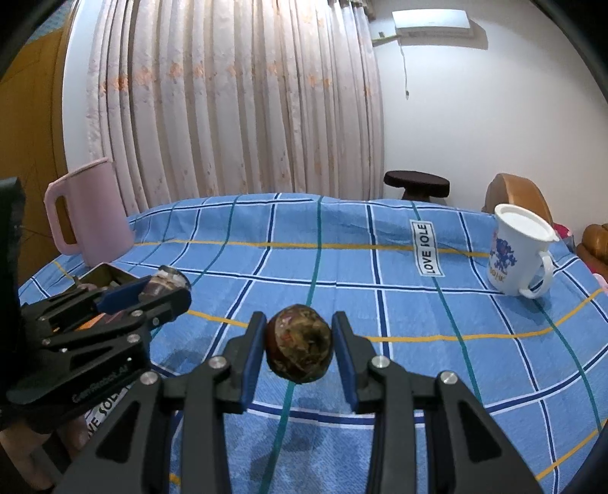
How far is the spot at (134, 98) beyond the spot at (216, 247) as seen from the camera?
0.297 meters
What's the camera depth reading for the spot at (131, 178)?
0.811 meters
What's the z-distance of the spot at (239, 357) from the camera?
0.079 meters
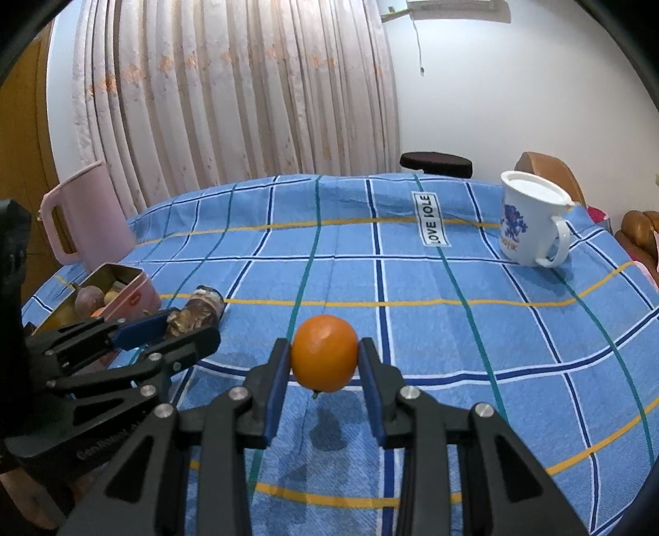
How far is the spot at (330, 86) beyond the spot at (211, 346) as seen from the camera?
1.230 meters
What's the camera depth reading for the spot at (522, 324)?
0.169 meters
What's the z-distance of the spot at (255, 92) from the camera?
1.053 meters
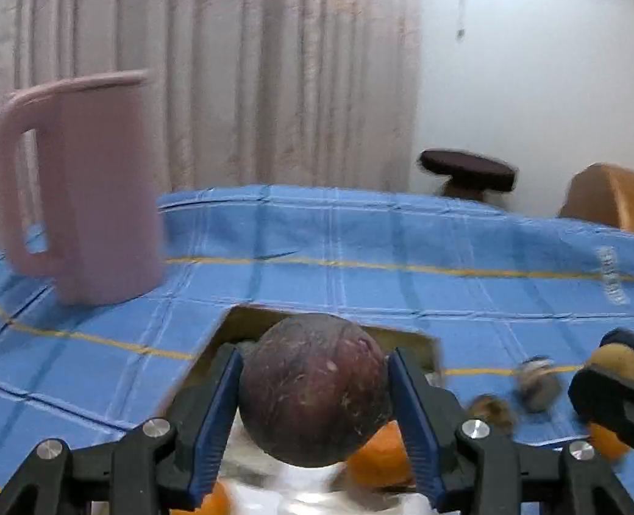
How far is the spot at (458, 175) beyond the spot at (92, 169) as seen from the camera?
1.730 meters
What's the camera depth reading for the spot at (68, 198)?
0.273 meters
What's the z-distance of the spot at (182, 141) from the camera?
1.098 meters
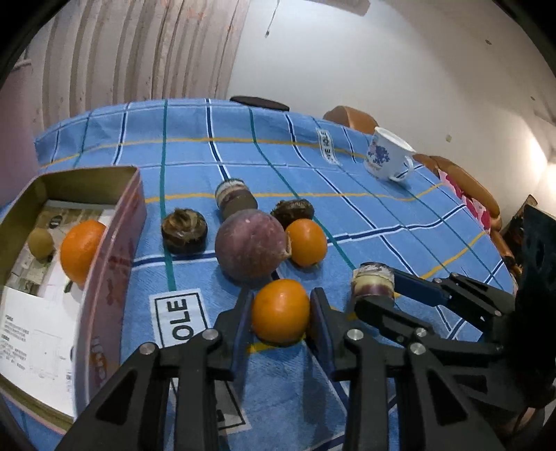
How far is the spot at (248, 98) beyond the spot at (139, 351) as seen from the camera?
1.790 meters
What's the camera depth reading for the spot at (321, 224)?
0.230 meters
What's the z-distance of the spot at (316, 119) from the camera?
0.418 meters
